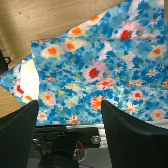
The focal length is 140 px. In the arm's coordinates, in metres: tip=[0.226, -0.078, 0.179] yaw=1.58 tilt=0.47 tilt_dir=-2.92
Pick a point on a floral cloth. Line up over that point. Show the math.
Floral cloth: pixel (109, 66)
Spot straight below the gripper: (78, 66)
Offset right in the image ≈ 0.061 m
Offset up in the image ≈ -0.003 m
Image right, in the arm's axes = (cos(yaw), sin(yaw)) = (cos(1.58), sin(1.58)) = (-0.009, 1.000)
Image up, in the arm's axes = (-sin(yaw), cos(yaw)) = (-1.000, -0.009)
Move = offset right × image right + offset up × image up = 0.061 × (-0.009, 1.000) + (-0.003) × (-1.000, -0.009) = (0.002, 0.061) m
New position = tip + move = (0.226, -0.078) + (0.002, 0.061) = (0.228, -0.017) m
Distance to move = √(0.002² + 0.061²) = 0.061 m
Lined up before moving (within 0.02 m)? 0.061 ≥ 0.02, so no
